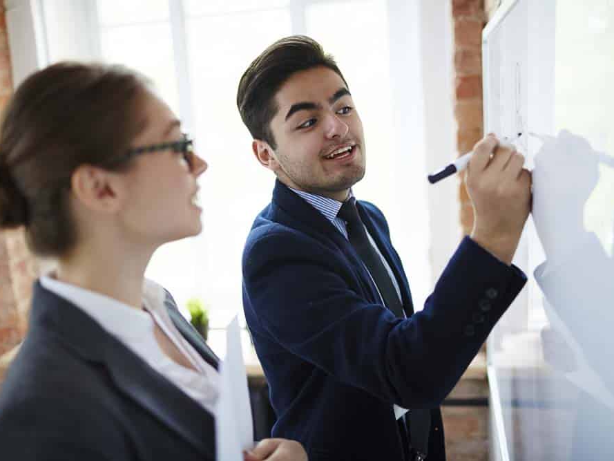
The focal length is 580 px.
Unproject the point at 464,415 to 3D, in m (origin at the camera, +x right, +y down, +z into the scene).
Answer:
(0.59, 0.69, 2.17)

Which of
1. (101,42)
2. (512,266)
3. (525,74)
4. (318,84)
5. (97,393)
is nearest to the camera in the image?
(97,393)

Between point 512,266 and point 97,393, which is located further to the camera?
point 512,266

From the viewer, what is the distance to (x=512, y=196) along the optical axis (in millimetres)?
792

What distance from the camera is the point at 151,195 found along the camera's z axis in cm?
76

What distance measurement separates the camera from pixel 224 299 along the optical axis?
271 centimetres

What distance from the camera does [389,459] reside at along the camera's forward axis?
1.04 metres

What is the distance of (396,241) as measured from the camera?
2498 millimetres

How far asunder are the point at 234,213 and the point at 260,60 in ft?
5.00

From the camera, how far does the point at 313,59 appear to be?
3.75 feet

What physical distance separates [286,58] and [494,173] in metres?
0.53

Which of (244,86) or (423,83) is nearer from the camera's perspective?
(244,86)

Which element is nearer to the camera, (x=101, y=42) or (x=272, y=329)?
(x=272, y=329)

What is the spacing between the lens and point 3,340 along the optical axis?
2.37 metres

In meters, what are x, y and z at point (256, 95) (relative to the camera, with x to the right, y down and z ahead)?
(-0.10, -0.27, 1.17)

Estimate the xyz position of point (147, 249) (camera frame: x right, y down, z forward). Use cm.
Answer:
(-22, 3, 79)

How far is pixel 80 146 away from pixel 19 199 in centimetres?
12

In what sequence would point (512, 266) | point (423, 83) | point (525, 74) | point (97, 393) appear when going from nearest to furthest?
point (97, 393), point (512, 266), point (525, 74), point (423, 83)

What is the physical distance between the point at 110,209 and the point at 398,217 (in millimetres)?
1869

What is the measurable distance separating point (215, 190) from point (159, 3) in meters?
0.84

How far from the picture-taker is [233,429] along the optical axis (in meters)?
0.69

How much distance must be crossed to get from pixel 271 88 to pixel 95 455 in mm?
755

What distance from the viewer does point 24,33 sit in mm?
2314
